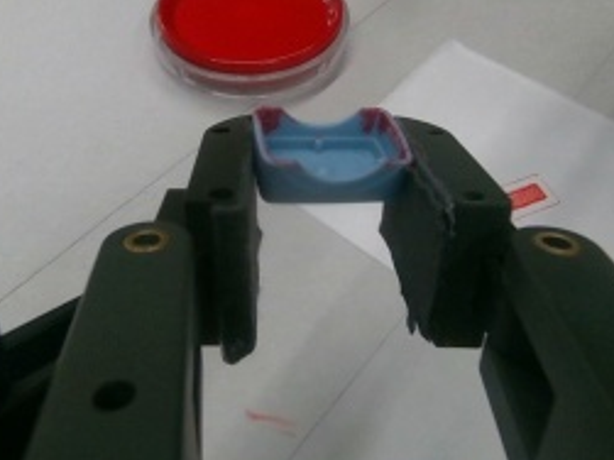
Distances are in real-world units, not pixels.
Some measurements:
The vector from the spot at column 326, row 11 to the spot at column 30, row 182 has a length of 0.131 m.
The vector from the small blue cap located at column 329, row 152 to the spot at column 167, row 8 has a length of 0.160 m.
The vector from the spot at column 211, row 385 to the spot at column 421, row 368 has a length of 0.058 m.
The vector from the spot at column 18, row 221 to the spot at column 331, row 135 has a length of 0.131 m.
